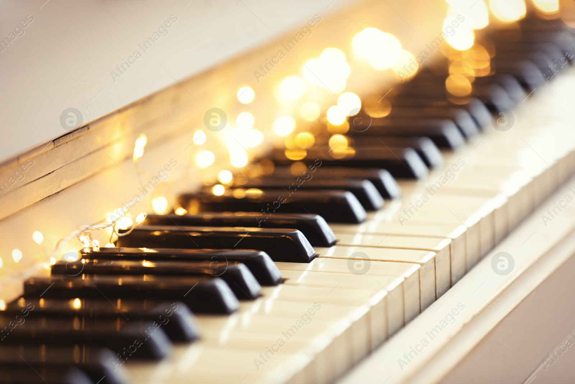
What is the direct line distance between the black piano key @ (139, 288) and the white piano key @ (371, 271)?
approximately 81 mm
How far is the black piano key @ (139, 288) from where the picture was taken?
approximately 328 mm
